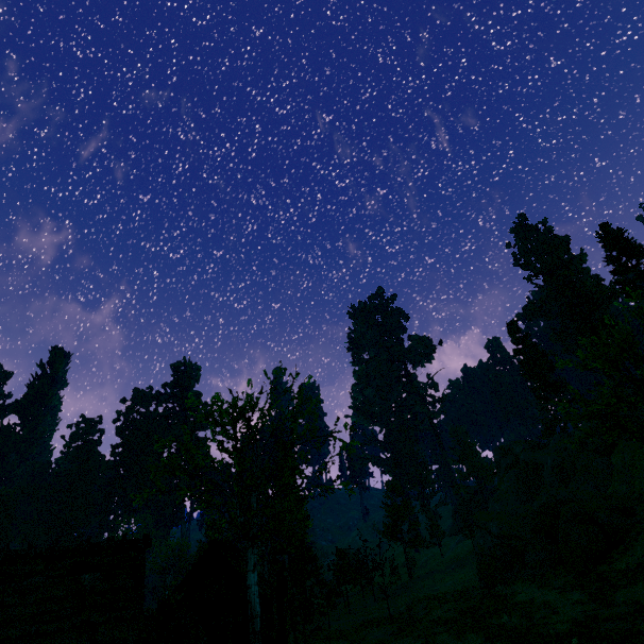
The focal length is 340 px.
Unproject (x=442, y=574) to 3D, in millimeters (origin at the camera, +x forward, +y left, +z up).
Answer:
(38187, -13798, -28931)

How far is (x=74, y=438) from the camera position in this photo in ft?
231

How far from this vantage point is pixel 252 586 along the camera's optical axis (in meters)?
19.0

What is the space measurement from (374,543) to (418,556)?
1657cm

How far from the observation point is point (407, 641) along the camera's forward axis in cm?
1738

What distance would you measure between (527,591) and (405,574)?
42540 millimetres

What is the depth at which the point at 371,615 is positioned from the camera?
108ft

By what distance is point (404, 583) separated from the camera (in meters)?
41.3

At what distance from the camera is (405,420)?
75.9 metres

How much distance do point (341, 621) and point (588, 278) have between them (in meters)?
60.7

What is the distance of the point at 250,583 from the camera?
62.6 ft

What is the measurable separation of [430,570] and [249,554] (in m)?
33.4

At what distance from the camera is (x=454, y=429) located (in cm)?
6528

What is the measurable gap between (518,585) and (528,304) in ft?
173

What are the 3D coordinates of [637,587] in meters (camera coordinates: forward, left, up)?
(15.27, -14.55, -12.28)

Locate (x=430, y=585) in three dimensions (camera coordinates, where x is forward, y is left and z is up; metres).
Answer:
(35.73, -11.66, -28.21)

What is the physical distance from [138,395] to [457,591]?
74566 millimetres

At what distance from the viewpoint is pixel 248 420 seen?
2405 centimetres
